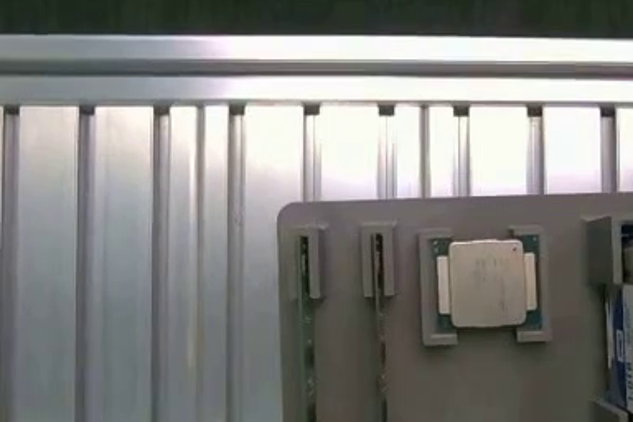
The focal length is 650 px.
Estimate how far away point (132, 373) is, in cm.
33.9
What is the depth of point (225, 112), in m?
0.35
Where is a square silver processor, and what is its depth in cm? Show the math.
Position in the image: (488, 269)
Endpoints: (487, 241), (487, 327)
Size in the image = 327 - 241 = 86 px
Actual size ≈ 4.3 cm
Distance from the camera = focal length · actual size / size in the image = 650 · 4.3 / 86 = 32.5 cm
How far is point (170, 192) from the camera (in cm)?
34.3
